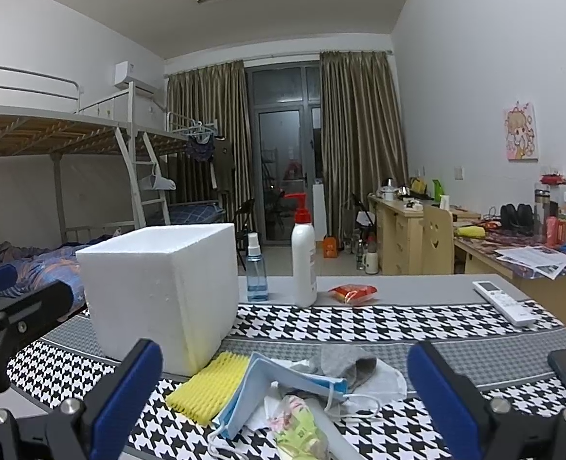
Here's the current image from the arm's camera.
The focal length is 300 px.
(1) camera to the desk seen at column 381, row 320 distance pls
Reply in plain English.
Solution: In camera coordinates, the desk seen at column 381, row 320 has a depth of 0.45 m.
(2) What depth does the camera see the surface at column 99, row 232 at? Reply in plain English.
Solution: The estimated depth of the surface at column 99, row 232 from the camera is 2.43 m.
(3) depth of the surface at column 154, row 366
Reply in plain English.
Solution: The estimated depth of the surface at column 154, row 366 from the camera is 0.09 m.
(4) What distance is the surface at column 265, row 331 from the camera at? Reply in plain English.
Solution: The camera is separated from the surface at column 265, row 331 by 0.44 m.
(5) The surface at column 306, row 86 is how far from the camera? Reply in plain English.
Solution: The depth of the surface at column 306, row 86 is 3.91 m.
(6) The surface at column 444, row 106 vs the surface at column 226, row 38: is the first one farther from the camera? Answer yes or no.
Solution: no
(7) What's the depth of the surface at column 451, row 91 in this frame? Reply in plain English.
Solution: The camera depth at the surface at column 451, row 91 is 1.98 m.
